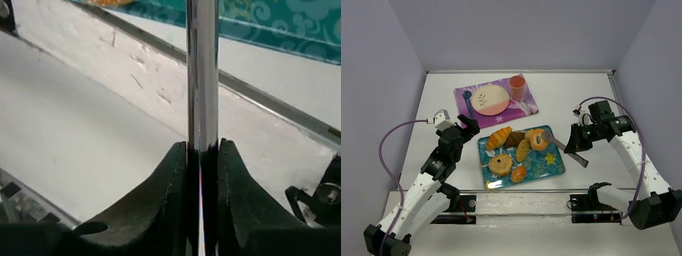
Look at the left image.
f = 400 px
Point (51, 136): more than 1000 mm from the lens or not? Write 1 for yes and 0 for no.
0
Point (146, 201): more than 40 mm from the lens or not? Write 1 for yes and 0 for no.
1
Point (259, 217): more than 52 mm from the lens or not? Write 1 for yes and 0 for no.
1
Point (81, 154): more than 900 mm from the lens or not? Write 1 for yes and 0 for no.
0
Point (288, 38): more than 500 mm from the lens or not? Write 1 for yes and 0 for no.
0
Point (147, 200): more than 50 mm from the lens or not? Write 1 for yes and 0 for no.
1
